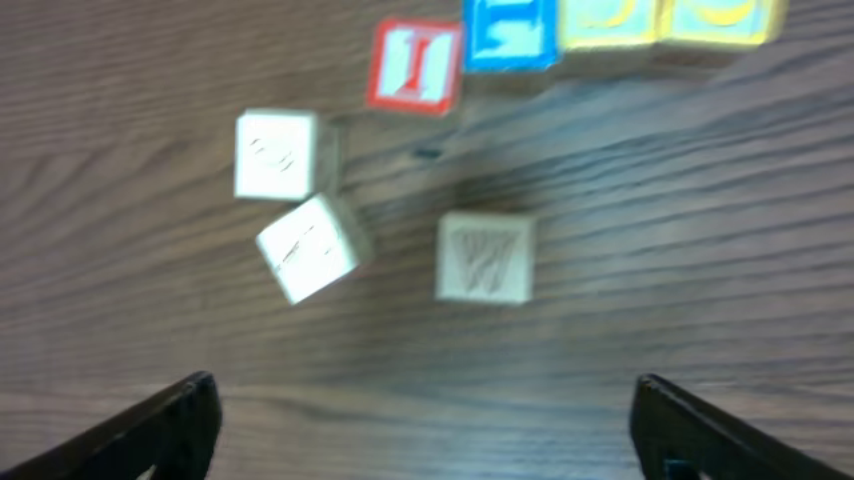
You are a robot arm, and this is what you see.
Grasp planning: width of the pale block near (288, 142)?
Answer: 4.0 centimetres
Give an estimate of the distance between the blue-bordered block near (511, 26) and the pale block near (288, 142).
Answer: 8.7 centimetres
Looking at this photo, what's the depth of the pale block near (288, 142)?
Answer: 15.9 centimetres
